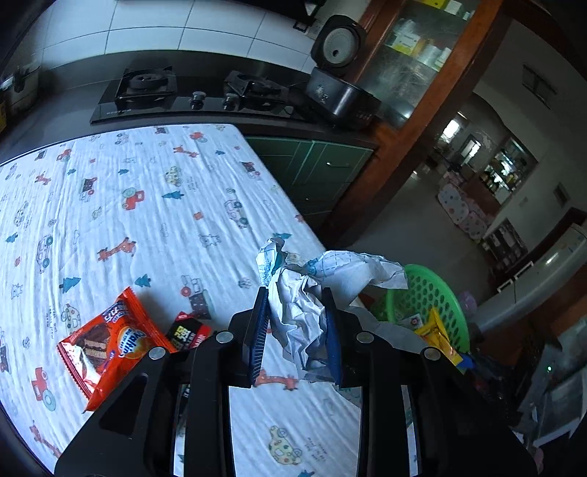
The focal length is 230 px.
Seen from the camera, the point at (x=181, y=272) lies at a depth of 22 cm.
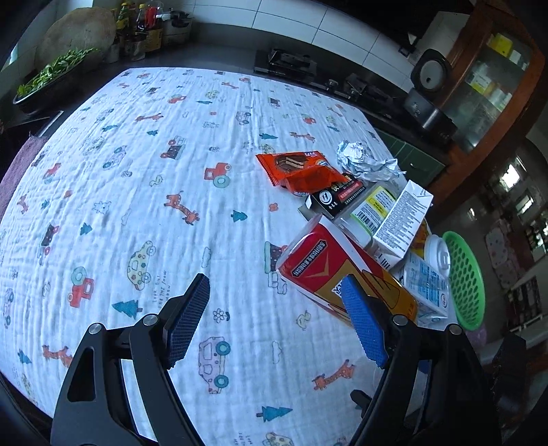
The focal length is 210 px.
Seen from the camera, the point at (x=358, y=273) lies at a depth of 16 cm.
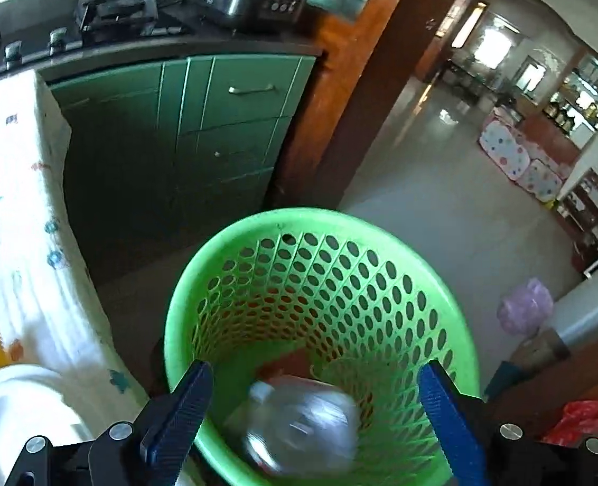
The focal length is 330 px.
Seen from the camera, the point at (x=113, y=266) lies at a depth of 93 cm.
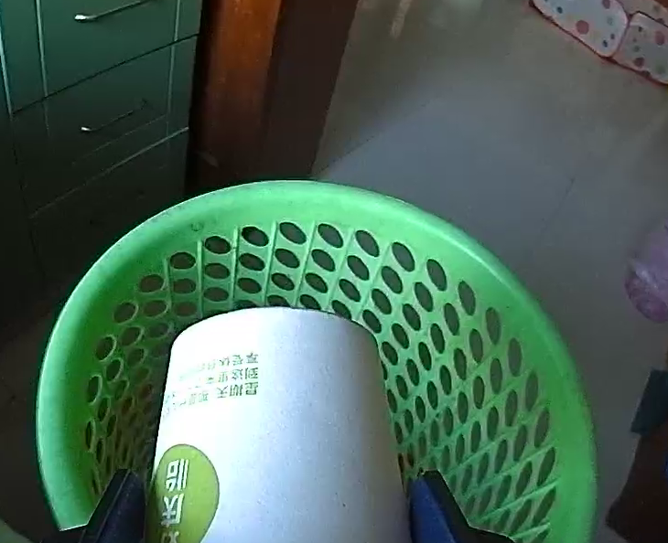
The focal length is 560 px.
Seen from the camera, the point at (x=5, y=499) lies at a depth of 81 cm.
